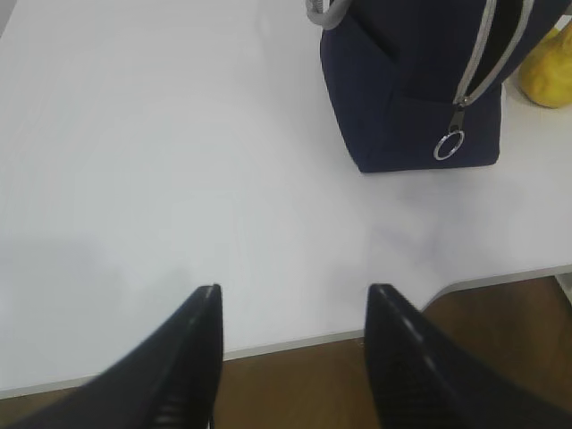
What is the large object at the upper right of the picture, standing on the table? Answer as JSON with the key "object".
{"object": "fabric bag"}
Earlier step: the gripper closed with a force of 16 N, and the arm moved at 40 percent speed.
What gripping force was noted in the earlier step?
16 N
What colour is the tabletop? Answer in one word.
White
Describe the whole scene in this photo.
A white tabletop fills most of the view, with a dark navy fabric bag with grey trim standing near its far edge at the upper right. Part of a yellow object shows behind the bag at the right. Two dark gripper fingers reach in from the bottom, over the table's edge and a brown surface below.
In this picture, how far from the camera is the lunch bag at (402, 80)? Tell me briefly.
Roughly 13 inches.
depth of the spot at pixel (172, 356)
Answer in a sentence.
The spot at pixel (172, 356) sits about 3 inches away.
